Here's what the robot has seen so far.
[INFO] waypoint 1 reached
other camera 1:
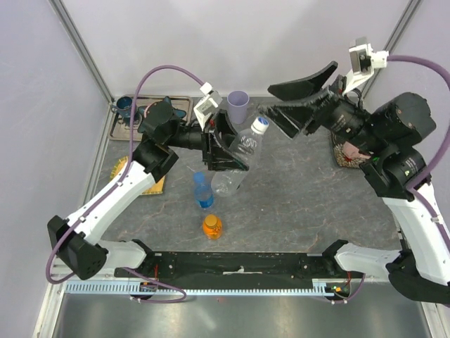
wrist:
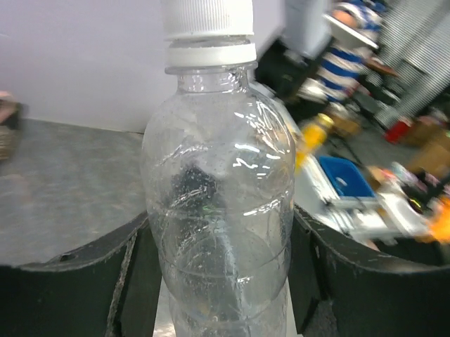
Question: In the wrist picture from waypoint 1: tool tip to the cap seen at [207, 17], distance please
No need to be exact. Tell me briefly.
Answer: Distance is 0.09m.

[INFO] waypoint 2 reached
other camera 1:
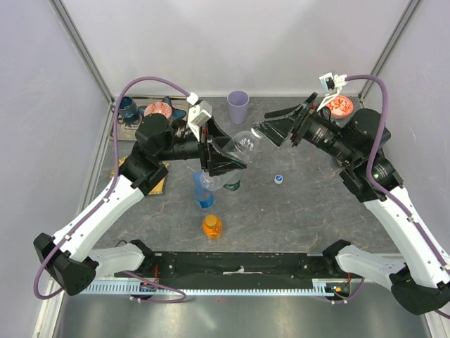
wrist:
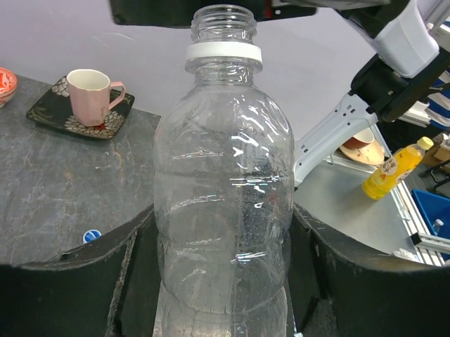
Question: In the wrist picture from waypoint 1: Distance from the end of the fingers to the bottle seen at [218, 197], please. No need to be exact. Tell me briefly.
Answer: Something like 0.06m.

